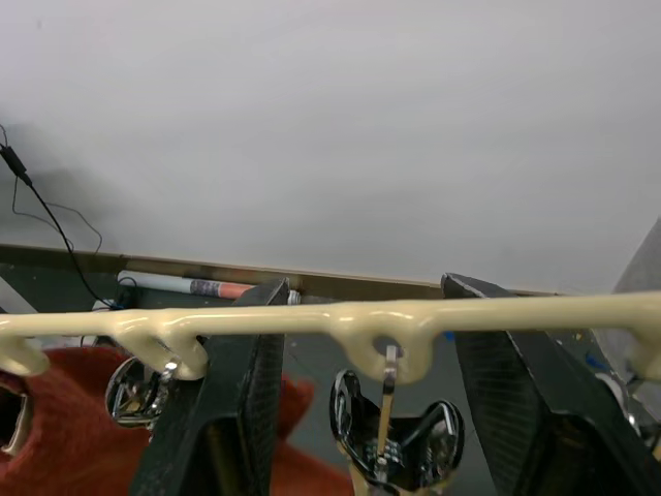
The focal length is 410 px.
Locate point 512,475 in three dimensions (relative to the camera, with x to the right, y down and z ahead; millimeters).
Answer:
(32, 40, 69)

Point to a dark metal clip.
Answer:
[384,422]

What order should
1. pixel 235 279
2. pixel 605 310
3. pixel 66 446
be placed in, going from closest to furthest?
pixel 605 310 → pixel 66 446 → pixel 235 279

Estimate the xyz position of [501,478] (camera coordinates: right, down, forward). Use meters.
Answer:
(0.031, 0.042, 0.073)

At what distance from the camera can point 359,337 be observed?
0.063 metres

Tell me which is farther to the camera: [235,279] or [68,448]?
[235,279]

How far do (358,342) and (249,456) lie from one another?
2.5cm

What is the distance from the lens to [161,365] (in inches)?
2.56

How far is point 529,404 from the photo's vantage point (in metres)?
0.063

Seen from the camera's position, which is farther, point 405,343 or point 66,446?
point 66,446

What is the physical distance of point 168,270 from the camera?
1.177m

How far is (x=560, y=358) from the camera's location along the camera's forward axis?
66 mm

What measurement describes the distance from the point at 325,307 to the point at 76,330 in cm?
4.2

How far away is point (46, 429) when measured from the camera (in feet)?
0.396

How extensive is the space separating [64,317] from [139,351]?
15 millimetres

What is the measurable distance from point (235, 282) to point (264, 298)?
1.081 meters

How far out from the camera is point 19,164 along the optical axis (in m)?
0.812

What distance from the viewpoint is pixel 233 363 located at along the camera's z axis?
0.216 feet
